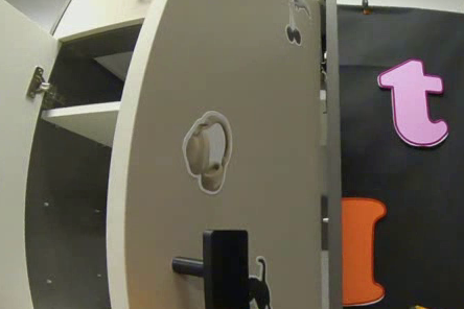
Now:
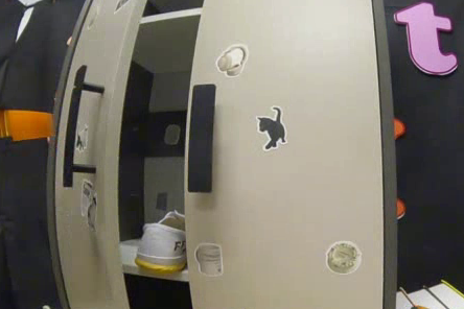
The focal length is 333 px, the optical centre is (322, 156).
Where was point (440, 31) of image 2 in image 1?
[429, 94]
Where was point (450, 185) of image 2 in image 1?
[433, 270]
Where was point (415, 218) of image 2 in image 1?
[393, 305]
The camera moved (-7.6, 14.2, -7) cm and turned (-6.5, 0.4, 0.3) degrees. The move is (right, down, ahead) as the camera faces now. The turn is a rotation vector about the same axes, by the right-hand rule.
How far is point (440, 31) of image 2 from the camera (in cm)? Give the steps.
In image 1: (429, 94)
Lens distortion: too large to triangulate
Estimated depth ≈ 91.3 cm
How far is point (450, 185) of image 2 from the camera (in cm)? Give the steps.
In image 1: (433, 270)
Lens distortion: too large to triangulate
Estimated depth ≈ 84.5 cm
